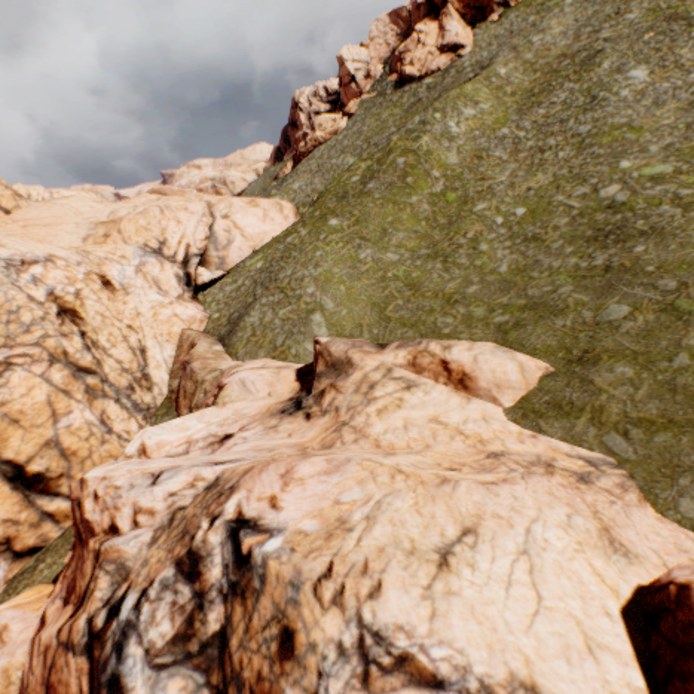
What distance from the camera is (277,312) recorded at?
104 ft

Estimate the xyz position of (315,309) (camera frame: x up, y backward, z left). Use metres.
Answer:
(2.45, -30.82, 2.02)

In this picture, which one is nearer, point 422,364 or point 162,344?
point 422,364

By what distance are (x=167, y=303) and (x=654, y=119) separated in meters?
38.2

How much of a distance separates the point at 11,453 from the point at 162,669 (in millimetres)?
18667

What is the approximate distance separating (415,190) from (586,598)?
117 feet

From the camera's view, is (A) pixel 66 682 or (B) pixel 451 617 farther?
(A) pixel 66 682

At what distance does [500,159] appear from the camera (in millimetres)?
39907

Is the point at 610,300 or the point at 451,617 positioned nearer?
the point at 451,617

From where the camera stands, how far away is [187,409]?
28.4 meters

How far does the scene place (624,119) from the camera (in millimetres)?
35320

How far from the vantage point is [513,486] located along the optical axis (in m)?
11.1

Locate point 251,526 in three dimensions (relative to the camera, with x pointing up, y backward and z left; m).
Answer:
(-3.95, -10.58, 2.09)

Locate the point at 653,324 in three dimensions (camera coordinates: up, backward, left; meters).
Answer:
(0.91, -18.92, -12.18)

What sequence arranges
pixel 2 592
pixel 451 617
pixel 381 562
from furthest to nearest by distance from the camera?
pixel 2 592, pixel 381 562, pixel 451 617

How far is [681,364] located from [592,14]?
189 ft

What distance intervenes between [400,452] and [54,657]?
10949 millimetres

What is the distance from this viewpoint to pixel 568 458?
49.2 feet

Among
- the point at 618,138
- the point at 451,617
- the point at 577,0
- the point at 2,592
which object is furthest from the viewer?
the point at 577,0

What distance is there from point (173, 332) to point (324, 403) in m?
19.2

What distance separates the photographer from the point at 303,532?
10.1 metres

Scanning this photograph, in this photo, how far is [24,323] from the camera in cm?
2526

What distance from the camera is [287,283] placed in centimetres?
3397
